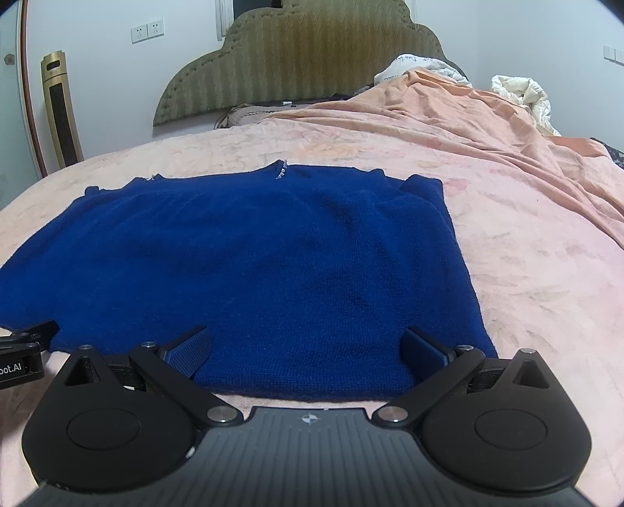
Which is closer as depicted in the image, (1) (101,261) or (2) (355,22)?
(1) (101,261)

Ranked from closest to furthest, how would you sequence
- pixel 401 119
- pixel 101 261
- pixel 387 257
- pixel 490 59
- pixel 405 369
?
pixel 405 369 < pixel 387 257 < pixel 101 261 < pixel 401 119 < pixel 490 59

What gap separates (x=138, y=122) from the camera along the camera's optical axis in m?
1.165

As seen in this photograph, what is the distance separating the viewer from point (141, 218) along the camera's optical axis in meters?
0.229

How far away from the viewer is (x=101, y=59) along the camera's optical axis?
89.3 centimetres

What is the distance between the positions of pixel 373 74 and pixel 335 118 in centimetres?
120.5

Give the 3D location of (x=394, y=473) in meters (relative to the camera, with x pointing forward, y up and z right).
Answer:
(0.039, -0.037, 0.015)

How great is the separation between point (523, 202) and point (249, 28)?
1.453 meters

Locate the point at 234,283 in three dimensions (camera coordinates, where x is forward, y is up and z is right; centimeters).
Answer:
(16.6, -1.3, -4.4)

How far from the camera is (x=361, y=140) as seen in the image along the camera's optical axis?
1.460 feet

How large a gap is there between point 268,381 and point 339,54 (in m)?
1.659

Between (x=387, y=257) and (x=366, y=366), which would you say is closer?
(x=366, y=366)

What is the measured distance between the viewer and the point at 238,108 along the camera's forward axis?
1242 millimetres

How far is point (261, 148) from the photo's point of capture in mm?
454

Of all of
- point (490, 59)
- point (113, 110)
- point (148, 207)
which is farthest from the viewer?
point (490, 59)

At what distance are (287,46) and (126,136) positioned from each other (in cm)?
94.1

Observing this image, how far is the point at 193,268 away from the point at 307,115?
0.563 metres

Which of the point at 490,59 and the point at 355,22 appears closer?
the point at 355,22

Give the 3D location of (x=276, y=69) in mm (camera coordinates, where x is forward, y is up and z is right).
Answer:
(1238, 974, -166)

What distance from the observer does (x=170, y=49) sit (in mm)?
1024

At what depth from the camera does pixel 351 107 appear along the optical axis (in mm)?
616

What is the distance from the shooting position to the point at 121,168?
46.3 cm

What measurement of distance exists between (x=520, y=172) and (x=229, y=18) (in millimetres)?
1498
